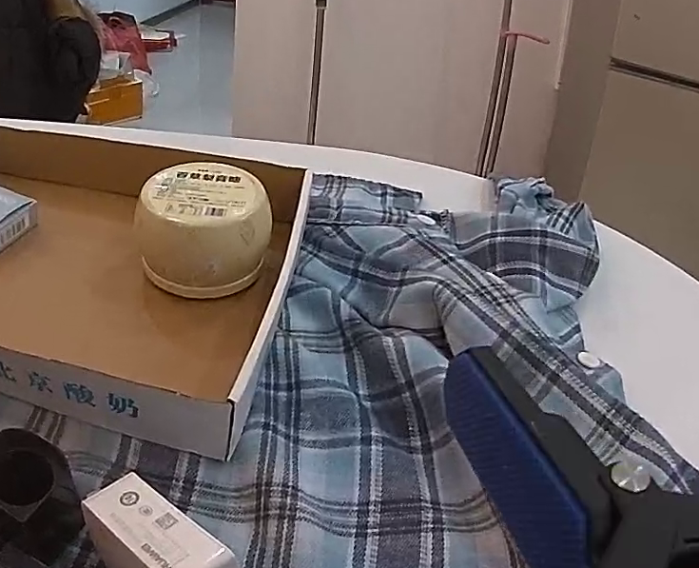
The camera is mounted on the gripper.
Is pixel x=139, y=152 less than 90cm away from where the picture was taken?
Yes
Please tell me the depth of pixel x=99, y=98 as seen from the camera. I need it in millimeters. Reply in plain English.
Relative to the camera, pixel x=99, y=98 sits at a depth of 2030mm.
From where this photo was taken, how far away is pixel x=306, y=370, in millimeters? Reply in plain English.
Pixel x=306, y=370 is at a depth of 274mm.
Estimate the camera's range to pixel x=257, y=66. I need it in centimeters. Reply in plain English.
The range from the camera to pixel x=257, y=66 is 160.0cm.
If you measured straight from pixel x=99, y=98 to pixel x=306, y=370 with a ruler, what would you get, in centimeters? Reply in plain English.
The segment joining pixel x=99, y=98 and pixel x=306, y=370 has a length of 212.9cm.
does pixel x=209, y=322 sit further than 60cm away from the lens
No
